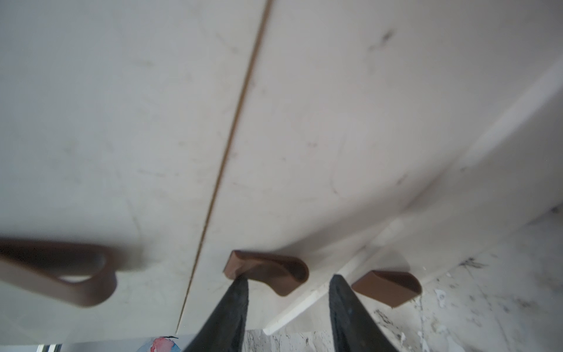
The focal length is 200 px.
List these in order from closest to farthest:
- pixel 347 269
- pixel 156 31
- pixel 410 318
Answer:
pixel 156 31, pixel 347 269, pixel 410 318

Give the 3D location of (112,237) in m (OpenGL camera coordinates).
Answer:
(-0.057, -0.019, -0.065)

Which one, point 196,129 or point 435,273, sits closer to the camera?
point 196,129

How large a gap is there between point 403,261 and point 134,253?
0.422 feet

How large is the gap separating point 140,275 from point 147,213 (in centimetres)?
4.4

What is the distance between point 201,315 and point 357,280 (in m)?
0.103

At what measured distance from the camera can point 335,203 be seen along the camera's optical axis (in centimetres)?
7.3

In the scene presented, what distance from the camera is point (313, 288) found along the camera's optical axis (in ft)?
0.416

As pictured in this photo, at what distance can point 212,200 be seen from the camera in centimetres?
6.2

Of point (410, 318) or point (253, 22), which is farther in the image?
point (410, 318)

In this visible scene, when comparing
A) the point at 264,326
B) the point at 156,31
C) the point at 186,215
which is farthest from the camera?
the point at 264,326

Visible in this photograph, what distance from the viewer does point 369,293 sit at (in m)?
0.118

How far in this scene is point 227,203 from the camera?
0.210 feet

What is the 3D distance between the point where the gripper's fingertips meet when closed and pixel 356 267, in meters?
0.041

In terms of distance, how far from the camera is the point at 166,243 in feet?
0.239

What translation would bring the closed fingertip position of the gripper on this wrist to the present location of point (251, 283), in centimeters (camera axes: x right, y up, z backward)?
(-1.8, -0.4, -1.2)

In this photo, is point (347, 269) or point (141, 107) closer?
point (141, 107)

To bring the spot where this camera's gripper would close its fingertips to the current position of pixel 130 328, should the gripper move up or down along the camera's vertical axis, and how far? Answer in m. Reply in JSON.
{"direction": "down", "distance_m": 0.042}

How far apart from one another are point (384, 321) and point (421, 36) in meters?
0.191

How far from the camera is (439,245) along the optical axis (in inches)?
4.08

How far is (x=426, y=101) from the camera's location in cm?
4.9

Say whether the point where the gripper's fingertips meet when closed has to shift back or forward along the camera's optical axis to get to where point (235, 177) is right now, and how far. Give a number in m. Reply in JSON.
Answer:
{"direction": "back", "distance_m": 0.038}

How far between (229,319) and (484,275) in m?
0.142

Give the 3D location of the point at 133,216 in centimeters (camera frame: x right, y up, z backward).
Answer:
(-4.6, -1.2, -6.0)

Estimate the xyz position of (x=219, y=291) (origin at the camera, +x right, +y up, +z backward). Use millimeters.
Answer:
(-35, -60, -109)

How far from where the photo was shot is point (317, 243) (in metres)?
0.091

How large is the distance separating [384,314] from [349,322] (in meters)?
0.128
